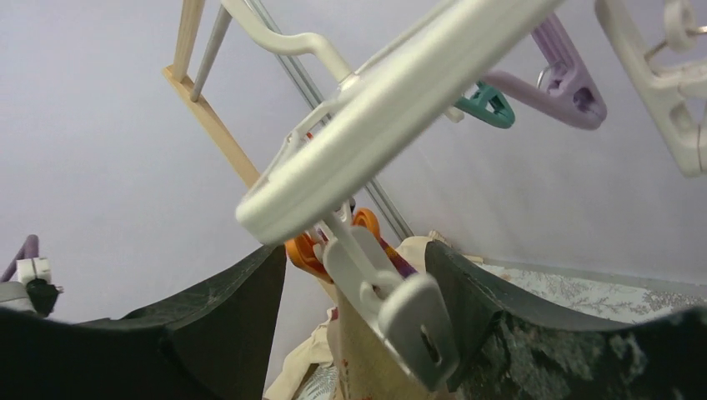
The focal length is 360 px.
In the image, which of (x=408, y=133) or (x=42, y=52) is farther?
(x=42, y=52)

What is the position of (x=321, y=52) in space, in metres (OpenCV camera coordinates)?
(-0.022, -0.094, 0.222)

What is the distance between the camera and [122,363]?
5.0 centimetres

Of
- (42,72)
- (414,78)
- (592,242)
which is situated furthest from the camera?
(42,72)

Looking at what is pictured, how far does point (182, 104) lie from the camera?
0.730 m

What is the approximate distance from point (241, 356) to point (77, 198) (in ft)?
2.387

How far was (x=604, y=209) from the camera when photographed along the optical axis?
1.690 ft

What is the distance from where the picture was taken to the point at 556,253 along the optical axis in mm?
633

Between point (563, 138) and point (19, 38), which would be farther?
point (19, 38)

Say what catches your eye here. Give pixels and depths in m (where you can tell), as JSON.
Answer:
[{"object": "white clip", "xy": [400, 320], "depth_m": 0.084}, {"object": "hanger", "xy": [391, 109]}]

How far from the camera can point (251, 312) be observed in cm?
10.1

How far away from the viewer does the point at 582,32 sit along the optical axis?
39.7cm

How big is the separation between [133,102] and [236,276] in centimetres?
74.0

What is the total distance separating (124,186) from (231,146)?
334mm

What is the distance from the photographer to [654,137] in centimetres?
41.2

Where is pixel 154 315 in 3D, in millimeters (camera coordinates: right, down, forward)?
(-41, 22, 72)

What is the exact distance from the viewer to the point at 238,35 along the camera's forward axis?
785mm
